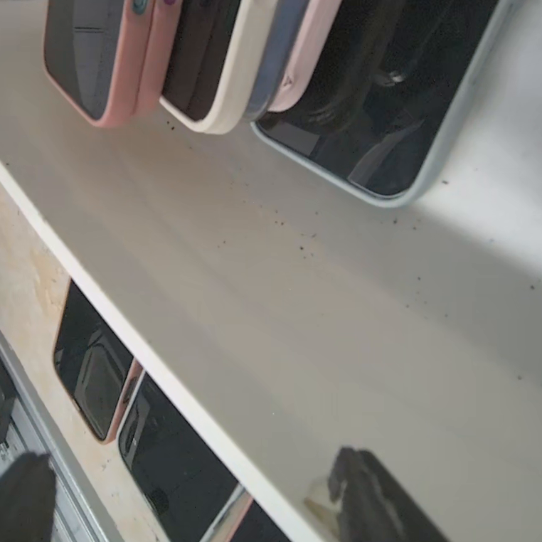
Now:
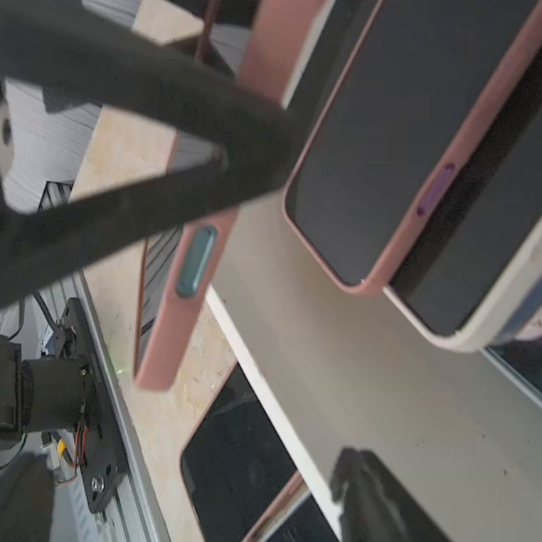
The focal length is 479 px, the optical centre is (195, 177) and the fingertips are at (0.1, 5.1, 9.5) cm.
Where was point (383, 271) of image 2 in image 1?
[125, 85]
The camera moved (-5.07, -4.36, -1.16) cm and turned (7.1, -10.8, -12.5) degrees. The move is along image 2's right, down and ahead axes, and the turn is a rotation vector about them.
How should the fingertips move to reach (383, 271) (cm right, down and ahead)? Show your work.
In image 1: (125, 85)
Lens distortion: small, but non-square pixels can throw off triangulation
Depth by eye ~ 18.0 cm
Right of the camera ~ 7.1 cm
Down from the camera ~ 3.3 cm
From the fingertips = (right, down, depth) - fingertips = (7.1, 3.3, 18.0) - (0.1, 5.1, 9.5) = (7.0, -1.8, 8.5) cm
Between the fingers? no
